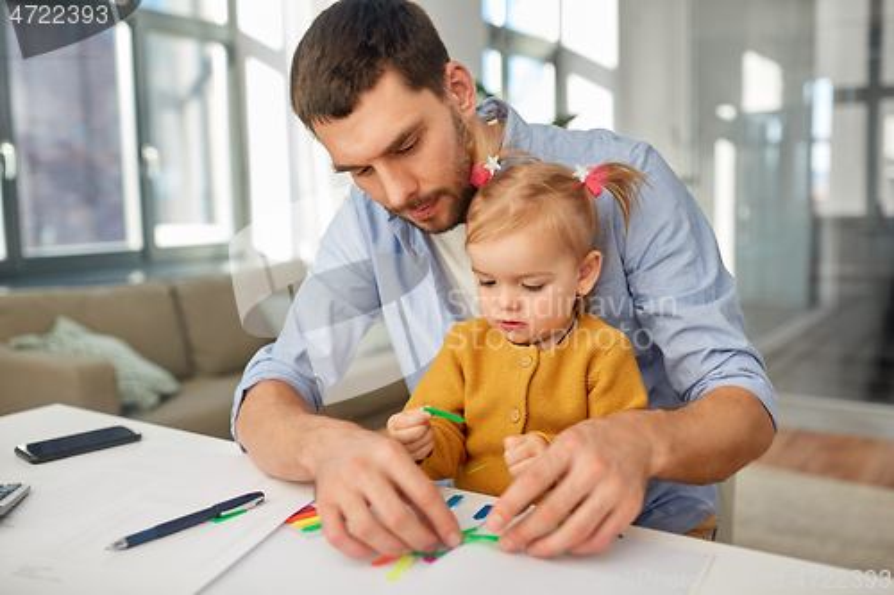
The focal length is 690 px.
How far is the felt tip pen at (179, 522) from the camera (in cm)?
73.5
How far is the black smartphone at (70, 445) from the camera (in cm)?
101.3
